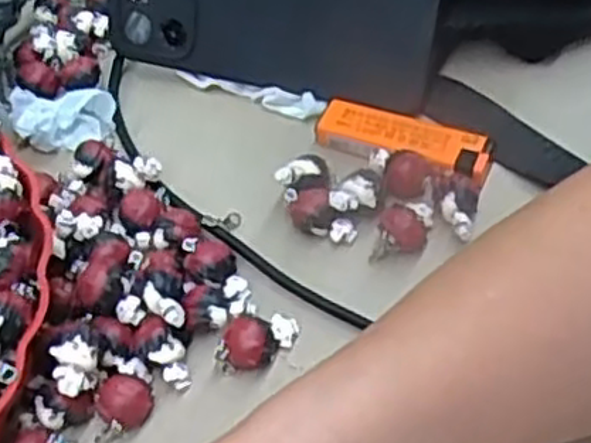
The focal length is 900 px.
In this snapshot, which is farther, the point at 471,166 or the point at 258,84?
the point at 258,84

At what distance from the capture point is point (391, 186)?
1.284 ft

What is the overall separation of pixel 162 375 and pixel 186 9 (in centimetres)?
18.6

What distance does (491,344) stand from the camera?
272 mm

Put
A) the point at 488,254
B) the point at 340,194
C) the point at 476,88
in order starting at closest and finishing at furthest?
the point at 488,254 < the point at 340,194 < the point at 476,88

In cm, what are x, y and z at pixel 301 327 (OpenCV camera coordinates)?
(0.2, 4.2, 35.8)

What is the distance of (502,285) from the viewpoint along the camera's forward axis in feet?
0.92

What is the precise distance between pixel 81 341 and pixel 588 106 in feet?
0.83

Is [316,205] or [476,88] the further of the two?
[476,88]

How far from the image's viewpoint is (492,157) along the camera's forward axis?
15.82 inches

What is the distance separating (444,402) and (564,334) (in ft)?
0.15

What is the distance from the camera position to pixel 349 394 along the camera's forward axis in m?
0.26

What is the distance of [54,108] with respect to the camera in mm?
442

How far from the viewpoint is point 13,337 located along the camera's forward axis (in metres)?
0.32

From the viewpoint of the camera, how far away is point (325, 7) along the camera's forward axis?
41.0cm

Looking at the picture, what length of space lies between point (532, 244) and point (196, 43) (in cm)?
22.1

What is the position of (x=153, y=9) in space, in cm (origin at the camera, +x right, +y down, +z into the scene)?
(-7.0, -10.6, 44.8)

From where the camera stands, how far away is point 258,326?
1.134ft

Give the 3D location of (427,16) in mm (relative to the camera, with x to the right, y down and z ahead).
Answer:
(59, -92, 399)

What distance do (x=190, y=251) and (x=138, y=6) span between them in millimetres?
146

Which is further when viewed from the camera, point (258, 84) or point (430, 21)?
point (258, 84)

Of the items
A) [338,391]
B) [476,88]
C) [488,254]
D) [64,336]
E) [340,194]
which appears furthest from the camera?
[476,88]

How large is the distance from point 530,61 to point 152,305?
0.22 meters
